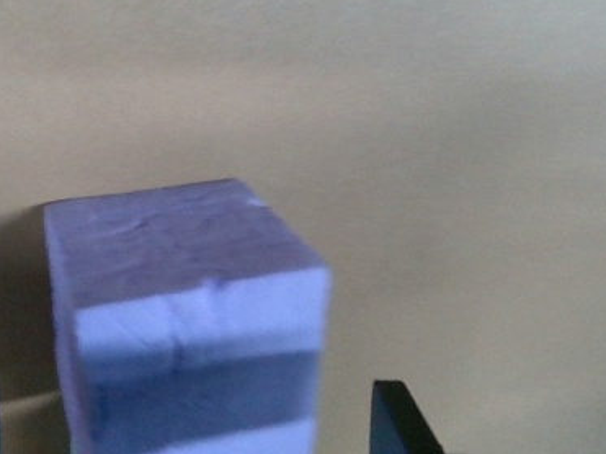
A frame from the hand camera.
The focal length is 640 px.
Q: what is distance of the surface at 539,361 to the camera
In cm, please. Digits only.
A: 31.1
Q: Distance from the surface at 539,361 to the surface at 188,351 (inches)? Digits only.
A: 8.6
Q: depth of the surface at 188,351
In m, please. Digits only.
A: 0.140
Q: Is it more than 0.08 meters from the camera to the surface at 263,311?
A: yes
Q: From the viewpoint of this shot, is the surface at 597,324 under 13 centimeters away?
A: no
